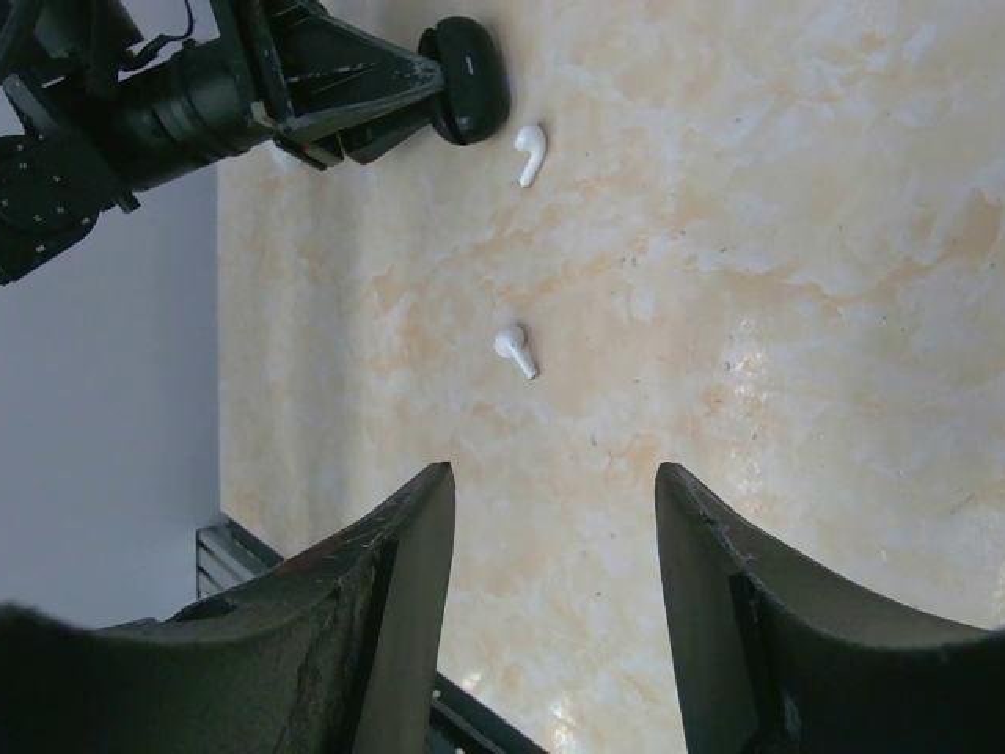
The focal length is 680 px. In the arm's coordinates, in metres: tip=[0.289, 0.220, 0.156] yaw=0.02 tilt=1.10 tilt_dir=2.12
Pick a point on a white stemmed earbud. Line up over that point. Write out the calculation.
White stemmed earbud: at (529, 142)
Where the gripper would land: (831, 439)
Offset right in the picture ≈ -0.146 m
Offset up in the picture ≈ 0.141 m
Picture right, in the arm's axes = (cos(yaw), sin(yaw)) = (cos(0.02), sin(0.02)) = (1.000, 0.020)
Picture up, in the arm's axes = (-sin(yaw), cos(yaw)) = (-0.020, 1.000)
Move = offset right × picture right + offset up × picture up = -0.146 × (1.000, 0.020) + 0.141 × (-0.020, 1.000) = (-0.149, 0.138) m
Target = tip + move = (0.289, 0.220) + (-0.149, 0.138) = (0.140, 0.358) m
Length of the move = √((-0.149)² + 0.138²) = 0.203 m
Lined up before moving (within 0.02 m)? 0.203 ≥ 0.02, so no
